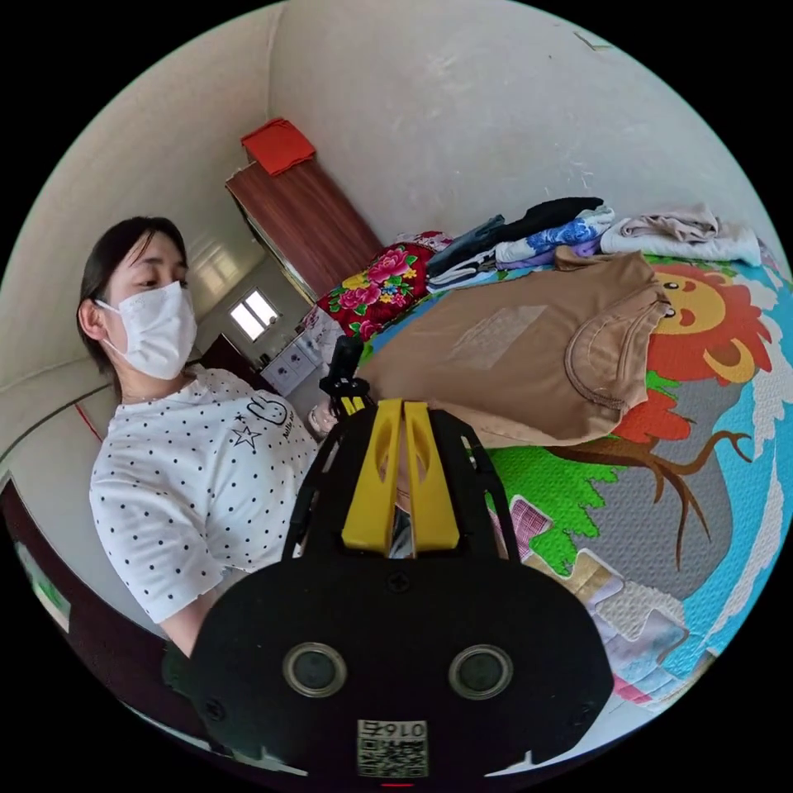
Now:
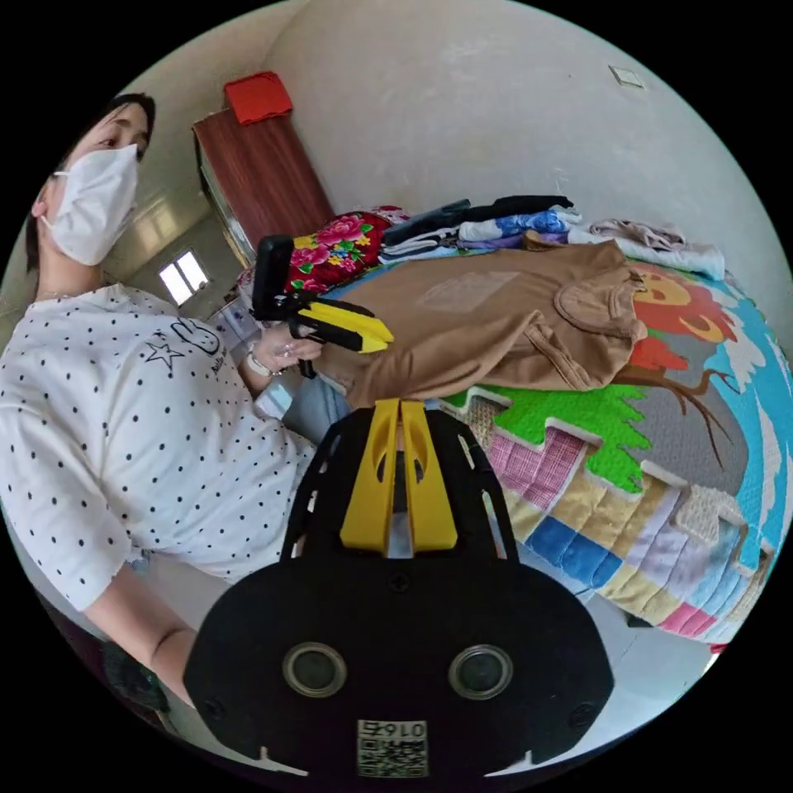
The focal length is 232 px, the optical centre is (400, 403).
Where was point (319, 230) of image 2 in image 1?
[369, 267]
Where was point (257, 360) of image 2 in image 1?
[315, 419]
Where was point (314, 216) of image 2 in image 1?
[364, 251]
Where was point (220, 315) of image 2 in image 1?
[294, 345]
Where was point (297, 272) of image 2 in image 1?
[353, 315]
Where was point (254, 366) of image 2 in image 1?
[313, 424]
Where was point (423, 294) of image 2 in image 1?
[457, 341]
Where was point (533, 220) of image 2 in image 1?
[561, 233]
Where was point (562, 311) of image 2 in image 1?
[570, 368]
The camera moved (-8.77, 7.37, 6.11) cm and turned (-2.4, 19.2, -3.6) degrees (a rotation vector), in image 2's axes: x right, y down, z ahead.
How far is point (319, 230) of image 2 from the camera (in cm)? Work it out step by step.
Same point in image 1: (369, 267)
Lens distortion: too large to triangulate
Estimated depth ≈ 112.2 cm
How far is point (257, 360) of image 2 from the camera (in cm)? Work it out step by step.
Same point in image 1: (315, 419)
Lens distortion: too large to triangulate
Estimated depth ≈ 34.2 cm
